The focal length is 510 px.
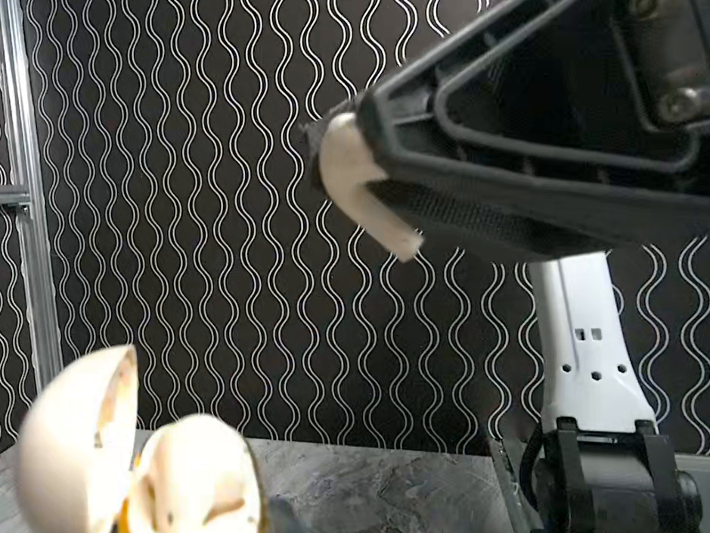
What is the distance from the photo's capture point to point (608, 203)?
121 mm

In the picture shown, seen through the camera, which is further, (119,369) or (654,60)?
(654,60)

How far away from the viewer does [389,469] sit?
698mm

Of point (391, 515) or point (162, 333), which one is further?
point (162, 333)

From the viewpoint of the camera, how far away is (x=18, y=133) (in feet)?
2.563

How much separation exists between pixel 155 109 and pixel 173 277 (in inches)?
10.25

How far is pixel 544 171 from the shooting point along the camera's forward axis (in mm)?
117

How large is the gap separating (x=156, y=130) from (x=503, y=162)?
76.6 cm

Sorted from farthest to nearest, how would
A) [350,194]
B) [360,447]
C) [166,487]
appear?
[360,447], [350,194], [166,487]

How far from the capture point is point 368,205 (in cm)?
11.6

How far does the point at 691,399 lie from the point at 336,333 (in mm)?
412

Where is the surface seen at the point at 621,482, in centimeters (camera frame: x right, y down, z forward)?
(16.8, 13.5, 41.9)

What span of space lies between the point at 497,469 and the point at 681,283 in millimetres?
293

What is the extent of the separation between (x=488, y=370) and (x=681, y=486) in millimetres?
346

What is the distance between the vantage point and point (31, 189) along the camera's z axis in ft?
2.611

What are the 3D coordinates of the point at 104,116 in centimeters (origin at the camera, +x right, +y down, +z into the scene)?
(-42.2, -24.0, 77.8)

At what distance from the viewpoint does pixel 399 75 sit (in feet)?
0.336

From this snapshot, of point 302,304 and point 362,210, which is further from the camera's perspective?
point 302,304

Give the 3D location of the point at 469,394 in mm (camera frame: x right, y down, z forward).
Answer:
(140, 159, 775)

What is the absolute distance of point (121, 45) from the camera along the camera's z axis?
754mm

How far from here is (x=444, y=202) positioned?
12.5 centimetres

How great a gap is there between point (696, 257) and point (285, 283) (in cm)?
48.3

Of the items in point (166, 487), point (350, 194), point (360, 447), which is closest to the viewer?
point (166, 487)
